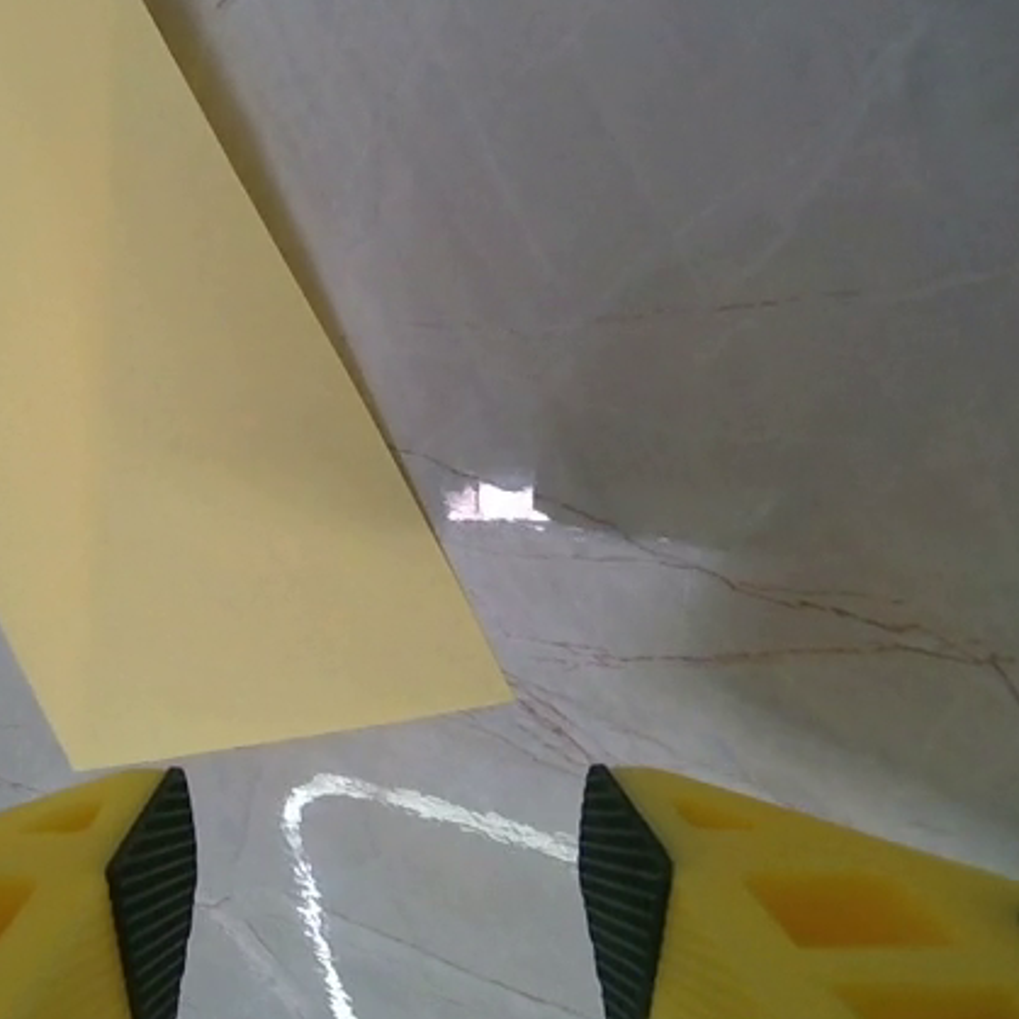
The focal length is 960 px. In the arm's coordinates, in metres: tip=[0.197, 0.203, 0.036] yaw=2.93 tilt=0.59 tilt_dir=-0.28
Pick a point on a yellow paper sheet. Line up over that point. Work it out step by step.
Yellow paper sheet: pixel (195, 536)
Spot straight below the gripper: (521, 660)
Gap right in the picture ≈ -0.053 m
Gap up in the picture ≈ 0.001 m
Picture right, in the arm's axes = (cos(yaw), sin(yaw)) = (cos(2.93), sin(2.93)) = (-0.978, 0.210)
Picture up, in the arm's axes = (-sin(yaw), cos(yaw)) = (-0.210, -0.978)
Move = gap right × picture right + gap up × picture up = -0.053 × (-0.978, 0.210) + 0.001 × (-0.210, -0.978) = (0.052, -0.012) m
Target = tip + move = (0.197, 0.203) + (0.052, -0.012) = (0.249, 0.191) m
Distance to move = √(0.052² + (-0.012)²) = 0.053 m
Lined up to begin with (within 0.02 m)? 0.053 ≥ 0.02, so no
